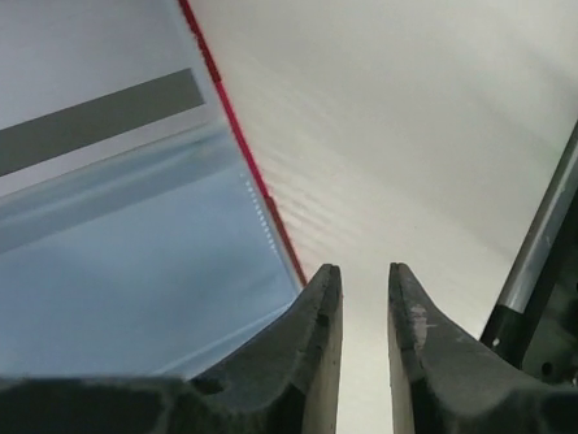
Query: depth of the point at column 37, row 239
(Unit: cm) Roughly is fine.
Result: Approximately 19 cm
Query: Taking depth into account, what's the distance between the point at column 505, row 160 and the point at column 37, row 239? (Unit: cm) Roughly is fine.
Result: Approximately 18 cm
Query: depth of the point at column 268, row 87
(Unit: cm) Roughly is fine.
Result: Approximately 21 cm
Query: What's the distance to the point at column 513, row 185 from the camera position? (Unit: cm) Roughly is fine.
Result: Approximately 24 cm
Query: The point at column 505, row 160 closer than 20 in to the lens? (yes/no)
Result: Yes
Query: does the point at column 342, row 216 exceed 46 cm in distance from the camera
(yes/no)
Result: No
